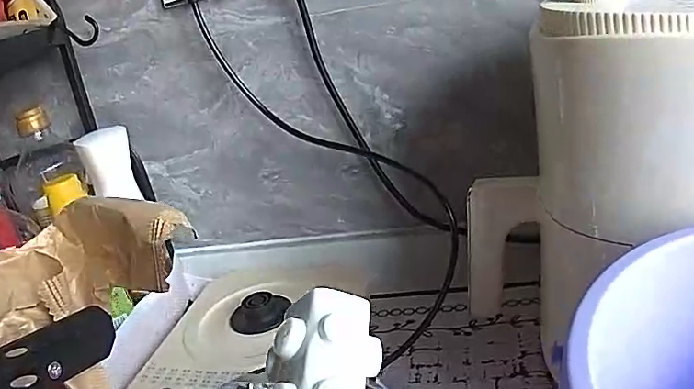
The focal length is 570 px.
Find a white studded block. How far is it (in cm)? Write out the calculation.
Position in the image: (324, 354)
Opposite edges: (268, 353), (365, 380)
Span in pixels = sqrt((365 - 268)**2 + (380 - 353)**2) = 101 px
Real span ~ 2.4 cm
Distance = focal length * real span / span in pixels = 570 * 2.4 / 101 = 13.5 cm
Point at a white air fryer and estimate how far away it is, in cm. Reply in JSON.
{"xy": [682, 109], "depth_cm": 21.7}
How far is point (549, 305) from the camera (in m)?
0.36
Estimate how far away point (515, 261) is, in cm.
50.2
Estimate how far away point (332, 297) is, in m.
0.14
